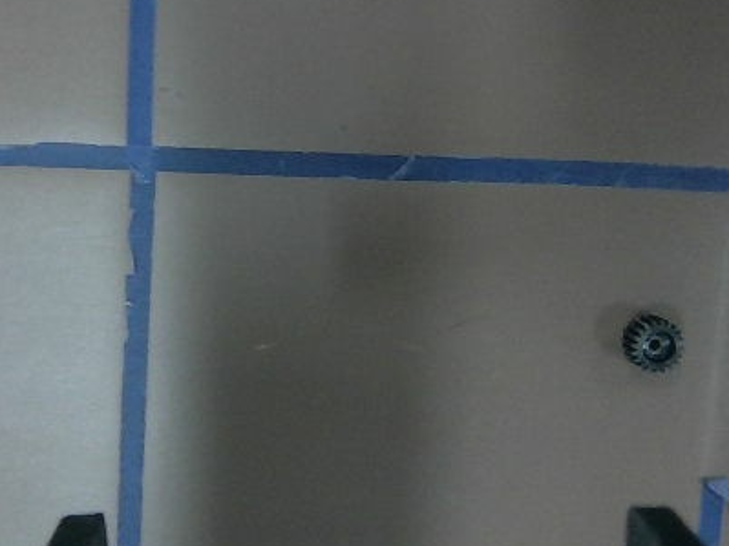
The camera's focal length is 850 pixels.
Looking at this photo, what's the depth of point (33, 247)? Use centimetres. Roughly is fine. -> ~33 cm
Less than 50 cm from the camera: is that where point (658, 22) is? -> yes
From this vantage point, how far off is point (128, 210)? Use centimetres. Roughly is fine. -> ~33 cm
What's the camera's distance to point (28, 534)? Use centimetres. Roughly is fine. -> ~35 cm
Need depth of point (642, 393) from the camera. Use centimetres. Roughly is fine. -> ~36 cm
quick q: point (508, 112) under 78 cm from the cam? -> yes
